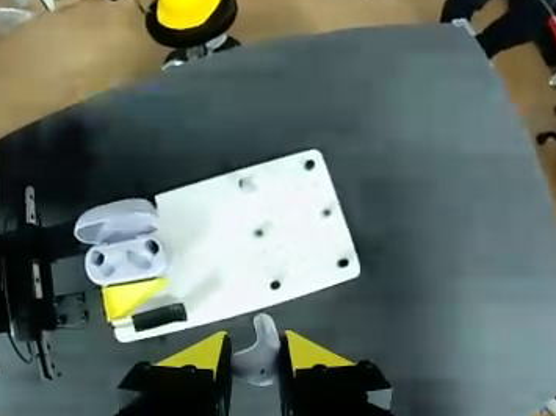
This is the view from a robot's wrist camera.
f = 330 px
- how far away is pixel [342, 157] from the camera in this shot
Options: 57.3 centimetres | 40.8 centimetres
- 40.8 centimetres
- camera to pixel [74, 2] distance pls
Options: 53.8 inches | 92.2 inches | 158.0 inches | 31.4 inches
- 53.8 inches
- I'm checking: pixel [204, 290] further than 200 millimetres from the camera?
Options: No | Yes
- Yes
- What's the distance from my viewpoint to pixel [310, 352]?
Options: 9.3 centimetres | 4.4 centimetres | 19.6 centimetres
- 9.3 centimetres
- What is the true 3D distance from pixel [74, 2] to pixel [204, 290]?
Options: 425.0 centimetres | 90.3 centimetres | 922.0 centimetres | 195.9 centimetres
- 195.9 centimetres
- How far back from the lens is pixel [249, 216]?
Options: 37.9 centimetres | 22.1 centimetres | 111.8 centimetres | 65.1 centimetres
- 37.9 centimetres
